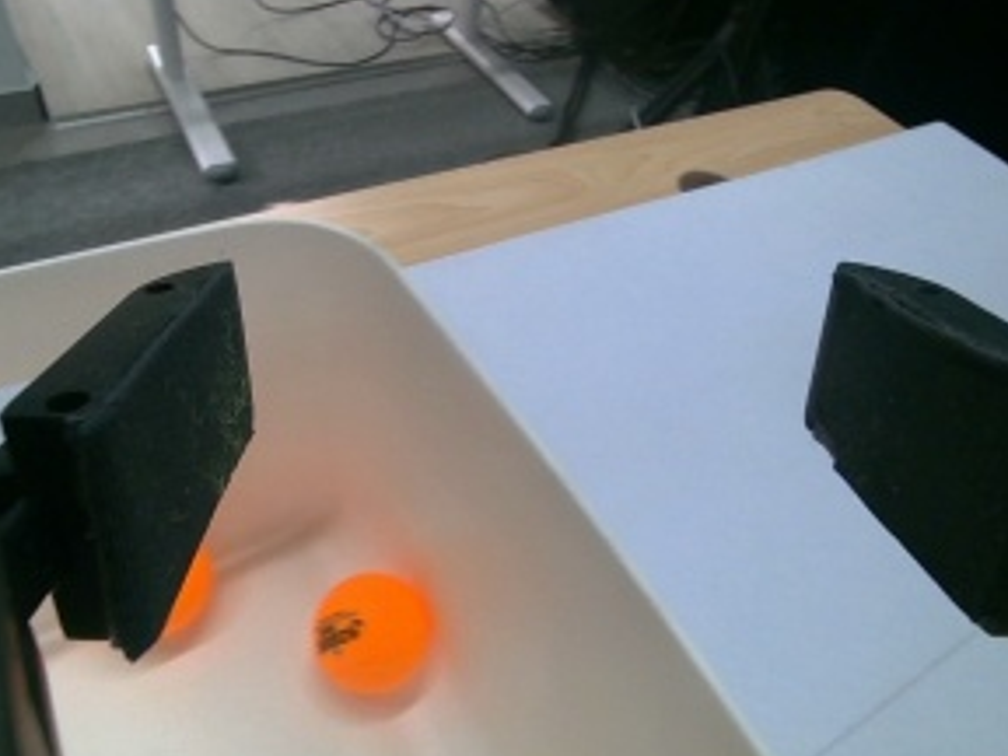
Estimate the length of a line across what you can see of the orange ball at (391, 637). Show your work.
Actual size ~ 4.3 cm
Edge pixels: (316, 637), (439, 637)
Size in the image = 439 - 316 = 123 px
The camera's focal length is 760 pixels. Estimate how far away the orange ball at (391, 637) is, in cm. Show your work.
Depth = focal length * actual size / size in the image = 760 * 4.3 / 123 = 26.6 cm
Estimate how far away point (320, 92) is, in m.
1.861
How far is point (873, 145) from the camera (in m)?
0.610
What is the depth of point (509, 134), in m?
1.858
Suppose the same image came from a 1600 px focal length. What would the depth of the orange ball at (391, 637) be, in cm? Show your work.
Depth = focal length * actual size / size in the image = 1600 * 4.3 / 123 = 55.9 cm
